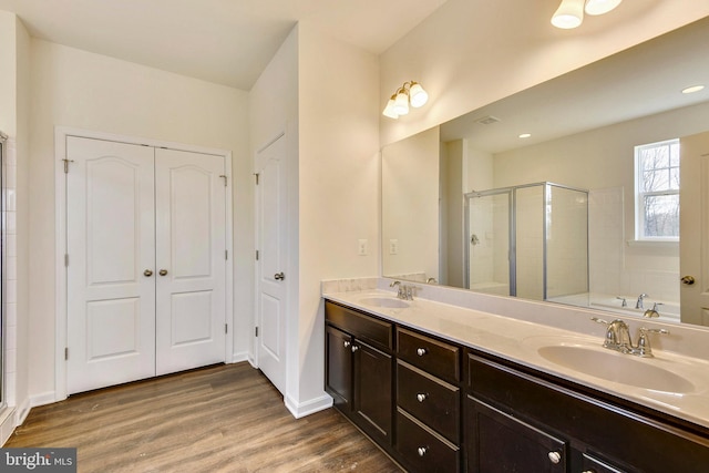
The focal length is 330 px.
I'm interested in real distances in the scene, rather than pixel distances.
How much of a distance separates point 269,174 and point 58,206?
1.57 meters

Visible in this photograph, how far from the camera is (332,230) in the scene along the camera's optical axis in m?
2.35

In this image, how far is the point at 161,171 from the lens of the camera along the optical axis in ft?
9.33

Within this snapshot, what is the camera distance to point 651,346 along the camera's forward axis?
1.20 metres

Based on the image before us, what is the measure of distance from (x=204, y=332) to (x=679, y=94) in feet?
11.5

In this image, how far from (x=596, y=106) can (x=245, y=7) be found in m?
2.05

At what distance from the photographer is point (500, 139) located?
5.95ft

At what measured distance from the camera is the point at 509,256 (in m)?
1.79

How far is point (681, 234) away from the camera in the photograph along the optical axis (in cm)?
120

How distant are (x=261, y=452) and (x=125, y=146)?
2.54m

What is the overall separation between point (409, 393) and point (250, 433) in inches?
44.6

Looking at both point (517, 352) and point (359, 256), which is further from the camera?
point (359, 256)

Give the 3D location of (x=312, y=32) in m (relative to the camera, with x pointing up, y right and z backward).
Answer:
(1.41, -0.29, -2.26)

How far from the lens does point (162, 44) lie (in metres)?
2.46

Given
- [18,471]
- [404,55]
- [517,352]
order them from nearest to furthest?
[517,352] → [18,471] → [404,55]

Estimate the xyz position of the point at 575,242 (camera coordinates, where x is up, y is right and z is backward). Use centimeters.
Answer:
(-3, 103, -152)

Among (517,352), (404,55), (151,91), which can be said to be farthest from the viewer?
(151,91)

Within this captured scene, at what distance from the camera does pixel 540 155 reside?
5.40 feet

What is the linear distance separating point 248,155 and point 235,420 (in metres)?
2.33

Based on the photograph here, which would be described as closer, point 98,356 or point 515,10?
point 515,10

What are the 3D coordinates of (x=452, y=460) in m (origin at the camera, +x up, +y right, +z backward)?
(-0.92, 0.40, -1.34)

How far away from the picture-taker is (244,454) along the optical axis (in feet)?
6.05

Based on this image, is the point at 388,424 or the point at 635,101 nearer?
the point at 635,101
